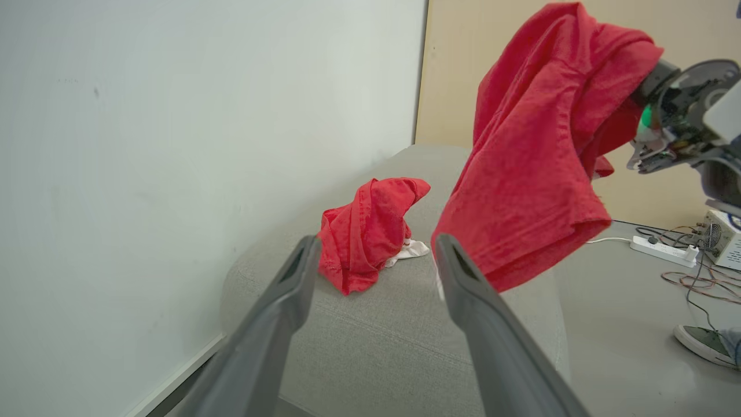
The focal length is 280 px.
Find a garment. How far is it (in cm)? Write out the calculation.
Pixel: (363, 232)
Edges: (325, 277), (404, 178)
Size in pixels = sqrt((404 - 325)^2 + (277 - 178)^2) = 127 px
Physical size ≈ 18.6 cm
Distance = focal length * physical size / size in pixels = 280 * 18.6 / 127 = 41.0 cm
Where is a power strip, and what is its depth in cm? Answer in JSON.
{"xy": [662, 251], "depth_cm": 112.7}
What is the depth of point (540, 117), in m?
0.197
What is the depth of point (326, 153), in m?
0.910
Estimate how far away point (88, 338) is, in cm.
41.6
